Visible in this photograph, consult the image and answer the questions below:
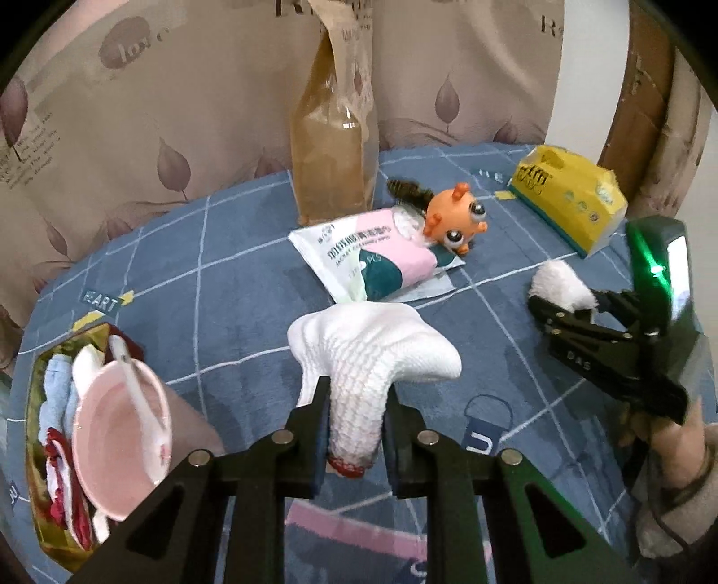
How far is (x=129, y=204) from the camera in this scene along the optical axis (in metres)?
0.30

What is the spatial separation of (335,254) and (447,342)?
11.0 cm

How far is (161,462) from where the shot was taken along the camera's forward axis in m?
0.14

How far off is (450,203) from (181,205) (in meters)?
0.39

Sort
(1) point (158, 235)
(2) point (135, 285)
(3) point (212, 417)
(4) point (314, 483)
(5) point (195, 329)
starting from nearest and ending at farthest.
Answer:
(4) point (314, 483) < (3) point (212, 417) < (5) point (195, 329) < (2) point (135, 285) < (1) point (158, 235)

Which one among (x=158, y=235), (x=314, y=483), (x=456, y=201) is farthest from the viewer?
(x=158, y=235)

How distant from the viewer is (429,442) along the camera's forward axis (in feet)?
0.24

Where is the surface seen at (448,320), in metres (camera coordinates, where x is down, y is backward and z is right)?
(0.009, -0.214, 0.076)

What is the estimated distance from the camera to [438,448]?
6.9 cm

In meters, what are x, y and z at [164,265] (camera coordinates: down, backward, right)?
(-0.053, -0.270, -0.228)

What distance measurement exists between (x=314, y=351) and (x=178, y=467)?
0.08m

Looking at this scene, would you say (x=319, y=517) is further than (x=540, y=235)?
No

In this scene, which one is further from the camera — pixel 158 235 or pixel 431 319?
pixel 158 235

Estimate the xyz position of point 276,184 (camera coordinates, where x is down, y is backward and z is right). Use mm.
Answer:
(-172, -342, -108)

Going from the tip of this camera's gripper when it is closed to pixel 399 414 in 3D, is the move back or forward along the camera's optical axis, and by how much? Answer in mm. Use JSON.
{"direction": "back", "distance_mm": 43}

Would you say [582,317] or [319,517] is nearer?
[319,517]

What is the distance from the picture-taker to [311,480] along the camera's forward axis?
6.3 centimetres

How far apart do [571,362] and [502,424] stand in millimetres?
66

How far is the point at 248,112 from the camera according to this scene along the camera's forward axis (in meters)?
0.28

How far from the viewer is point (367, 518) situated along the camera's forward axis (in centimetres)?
13.3

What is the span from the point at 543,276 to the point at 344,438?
0.22m

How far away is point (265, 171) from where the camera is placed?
36.6 centimetres

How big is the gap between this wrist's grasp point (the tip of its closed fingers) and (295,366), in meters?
0.08

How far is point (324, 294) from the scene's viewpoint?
0.23 m

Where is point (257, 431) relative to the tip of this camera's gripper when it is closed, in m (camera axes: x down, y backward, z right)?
(0.050, -0.039, -0.067)

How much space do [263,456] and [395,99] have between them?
1.482 ft

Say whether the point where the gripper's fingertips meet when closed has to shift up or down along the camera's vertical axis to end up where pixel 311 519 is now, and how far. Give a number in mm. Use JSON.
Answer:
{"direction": "down", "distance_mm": 94}
